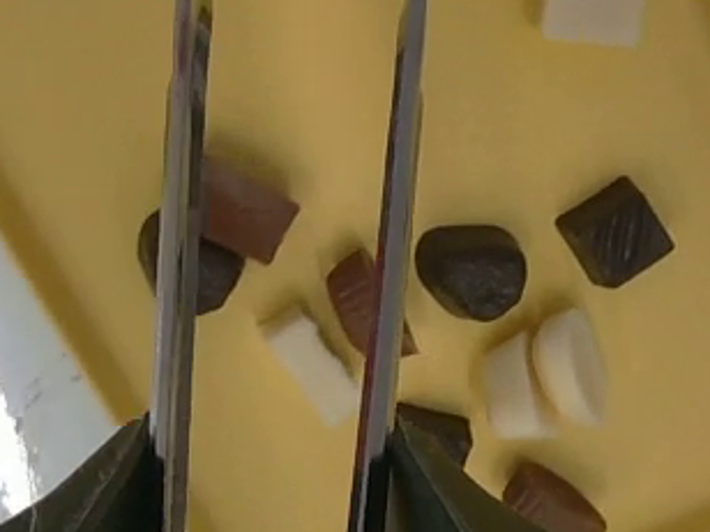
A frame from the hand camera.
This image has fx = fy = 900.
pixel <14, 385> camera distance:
28 cm
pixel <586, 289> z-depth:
30 cm
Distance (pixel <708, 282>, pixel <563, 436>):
7 cm
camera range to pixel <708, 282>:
30 cm
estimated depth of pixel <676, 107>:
29 cm
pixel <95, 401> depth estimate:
29 cm
